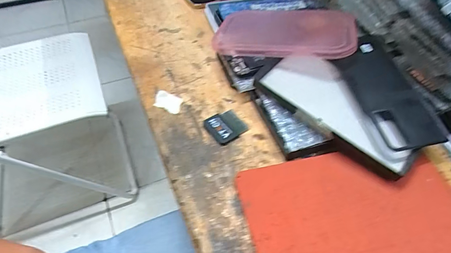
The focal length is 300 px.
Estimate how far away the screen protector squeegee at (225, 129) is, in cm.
33.6
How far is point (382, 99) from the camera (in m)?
0.318
